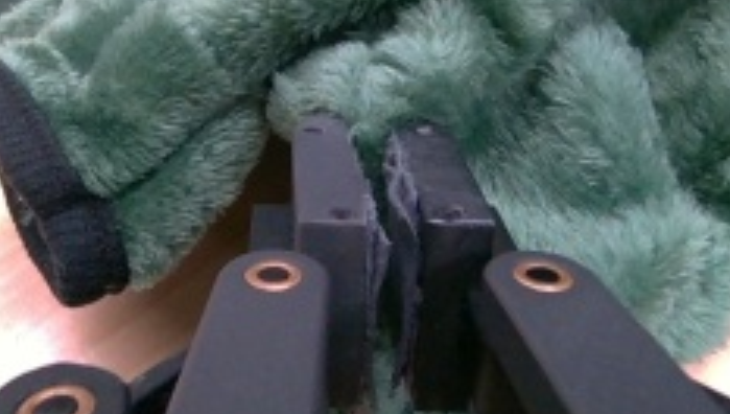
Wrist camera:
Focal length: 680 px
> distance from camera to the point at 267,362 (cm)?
6.1 cm
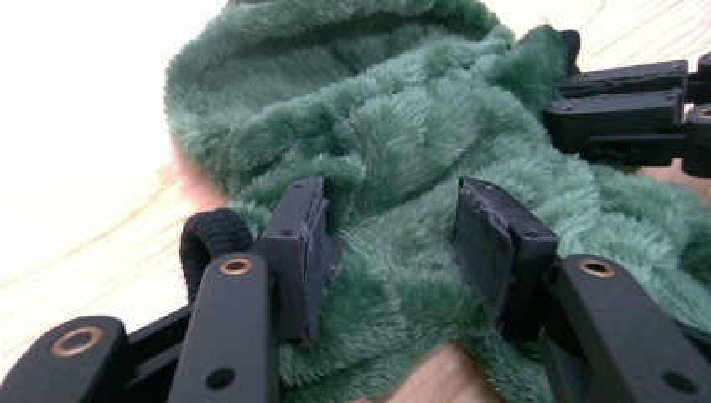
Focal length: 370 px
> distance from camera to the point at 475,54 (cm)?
11.6 cm
